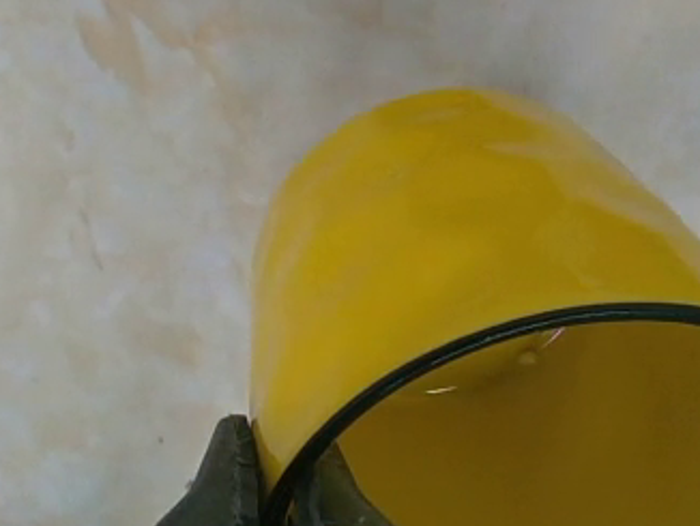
Prompt: Straight-line distance, point column 67, row 37 to the yellow cup at column 486, row 250?
[a] 36.5 cm [b] 8.2 cm [c] 17.4 cm
Response: [c] 17.4 cm

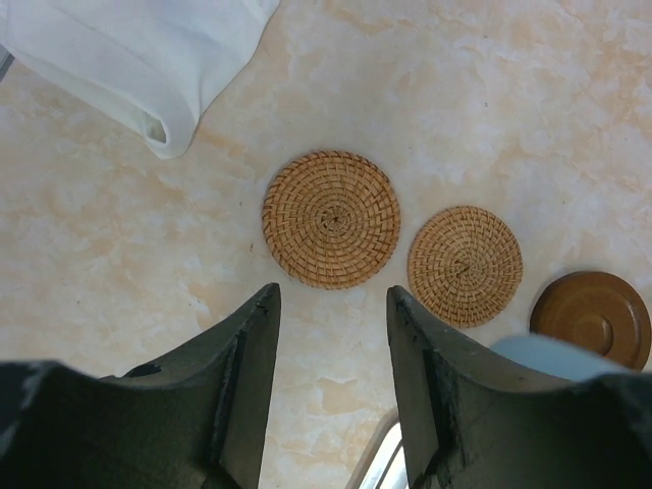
Prompt: Straight-line distance, the folded white cloth at column 132, row 61 to the woven coaster at column 330, row 220?
[a] 28.5 cm [b] 17.6 cm [c] 10.9 cm [d] 6.7 cm
Response: [b] 17.6 cm

